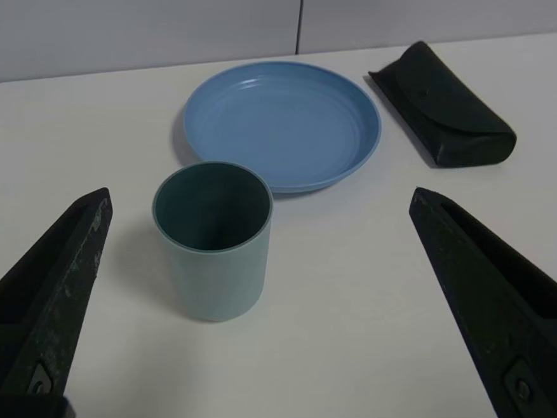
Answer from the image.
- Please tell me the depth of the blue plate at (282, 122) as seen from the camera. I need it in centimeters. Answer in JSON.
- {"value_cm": 44.7}
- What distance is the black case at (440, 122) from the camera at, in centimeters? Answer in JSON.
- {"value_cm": 41.7}
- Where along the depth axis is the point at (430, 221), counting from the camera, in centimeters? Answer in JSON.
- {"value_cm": 11.9}
